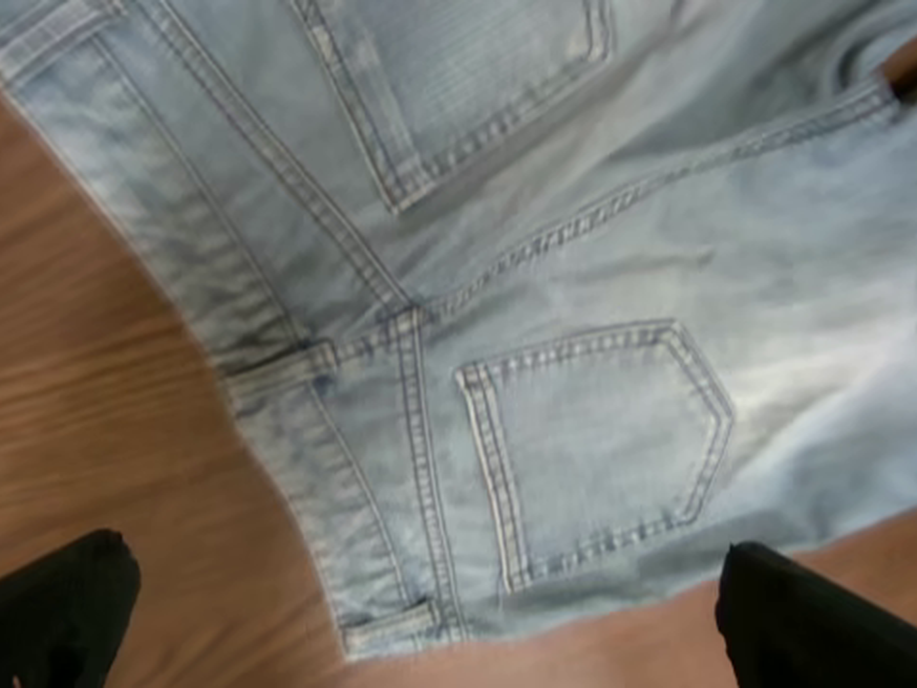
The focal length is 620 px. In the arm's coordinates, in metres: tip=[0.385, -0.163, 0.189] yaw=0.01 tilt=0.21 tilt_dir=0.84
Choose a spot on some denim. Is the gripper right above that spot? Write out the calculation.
Denim: pixel (593, 274)
Where the gripper would land: (365, 292)
Error right in the picture: about 0.106 m
Error up in the picture: about 0.007 m
Picture right, in the arm's axes = (cos(yaw), sin(yaw)) = (cos(0.01), sin(0.01)) = (1.000, 0.010)
Picture up, in the arm's axes = (-sin(yaw), cos(yaw)) = (-0.010, 1.000)
Move = error right * picture right + error up * picture up = 0.106 * (1.000, 0.010) + 0.007 * (-0.010, 1.000) = (0.106, 0.008) m
Target = tip + move = (0.385, -0.163) + (0.106, 0.008) = (0.491, -0.155) m
Length of the move = sqrt(0.106^2 + 0.008^2) = 0.106 m
Lined up (within 0.02 m)? 0.106 >= 0.02, so no
